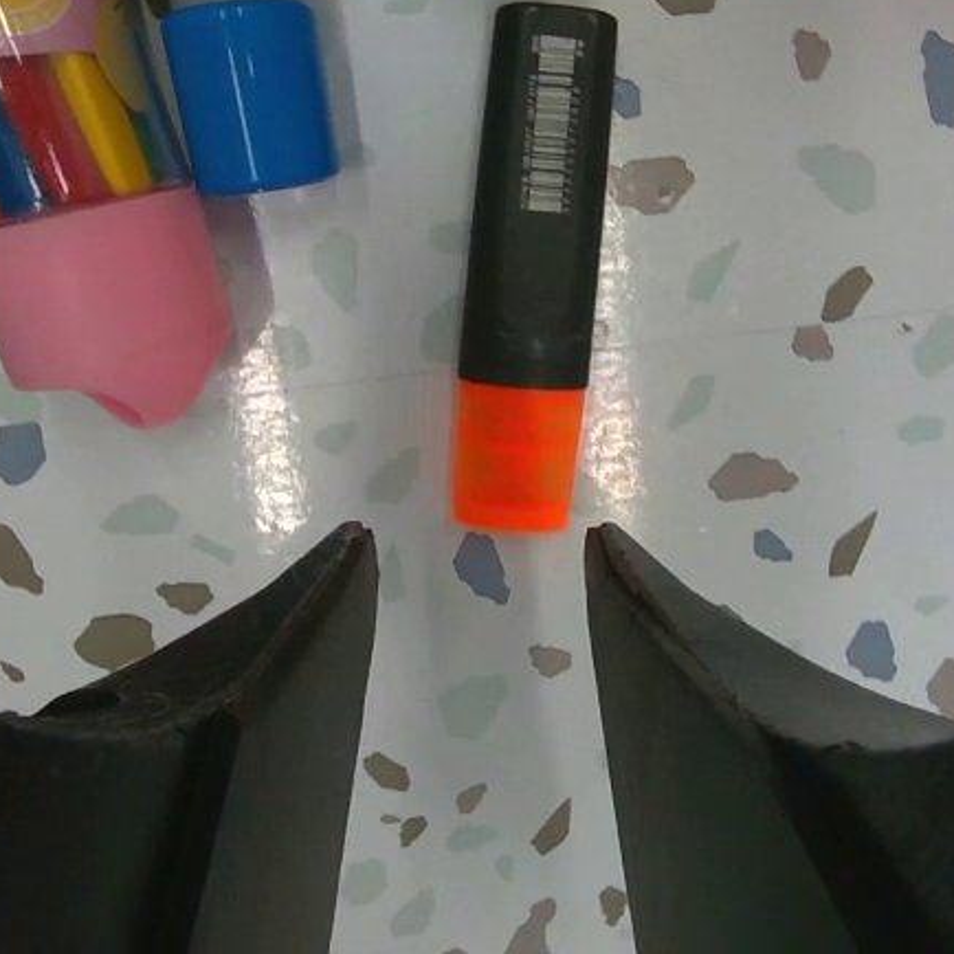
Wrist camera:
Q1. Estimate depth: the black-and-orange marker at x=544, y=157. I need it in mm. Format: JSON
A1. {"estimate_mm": 167}

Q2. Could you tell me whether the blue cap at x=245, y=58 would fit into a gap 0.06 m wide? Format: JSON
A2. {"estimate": true}

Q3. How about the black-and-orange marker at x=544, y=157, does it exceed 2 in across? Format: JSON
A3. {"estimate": false}

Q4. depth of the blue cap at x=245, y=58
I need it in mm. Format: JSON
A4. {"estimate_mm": 147}

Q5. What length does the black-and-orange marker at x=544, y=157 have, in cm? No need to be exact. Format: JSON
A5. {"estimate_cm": 11}

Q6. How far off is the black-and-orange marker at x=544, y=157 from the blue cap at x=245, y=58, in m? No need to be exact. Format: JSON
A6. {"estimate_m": 0.06}

